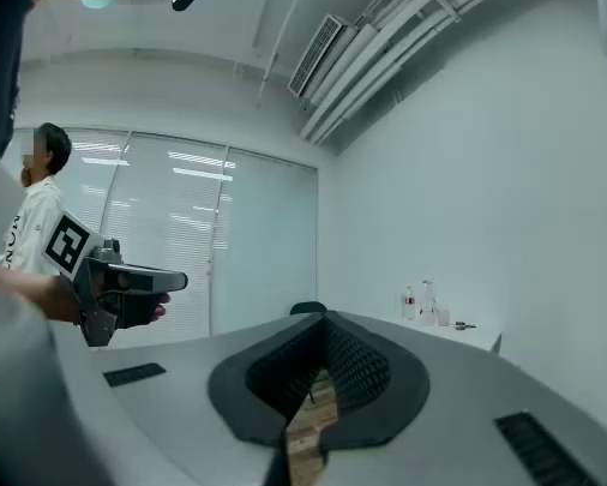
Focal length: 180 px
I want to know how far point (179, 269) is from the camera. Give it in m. 1.536 m
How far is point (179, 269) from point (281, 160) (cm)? 159.1 cm
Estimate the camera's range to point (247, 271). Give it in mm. 1778 mm
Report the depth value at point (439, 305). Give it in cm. 99.7 cm
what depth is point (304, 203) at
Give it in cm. 210.9 cm
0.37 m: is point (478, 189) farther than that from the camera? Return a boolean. true
